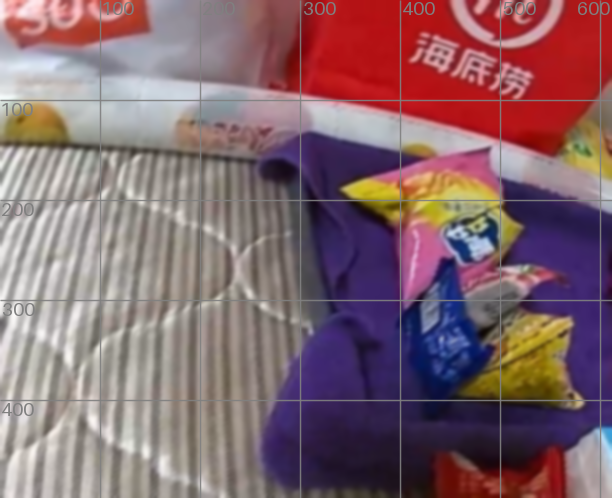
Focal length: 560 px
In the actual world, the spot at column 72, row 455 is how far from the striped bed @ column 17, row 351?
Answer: 6.0 cm
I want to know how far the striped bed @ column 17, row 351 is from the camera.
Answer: 22.5 cm
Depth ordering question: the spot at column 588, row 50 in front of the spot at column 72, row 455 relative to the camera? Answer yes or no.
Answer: no
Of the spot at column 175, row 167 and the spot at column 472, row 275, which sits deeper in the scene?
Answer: the spot at column 175, row 167
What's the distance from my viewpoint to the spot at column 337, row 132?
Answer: 35.2 cm
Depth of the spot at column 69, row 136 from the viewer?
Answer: 32.3 cm
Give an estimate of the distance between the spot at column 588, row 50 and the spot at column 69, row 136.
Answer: 37.2 cm
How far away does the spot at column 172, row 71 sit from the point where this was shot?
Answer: 33.8 cm
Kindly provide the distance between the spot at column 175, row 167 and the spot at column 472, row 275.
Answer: 19.5 cm
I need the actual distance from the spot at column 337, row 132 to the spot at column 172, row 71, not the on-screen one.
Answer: 11.2 cm
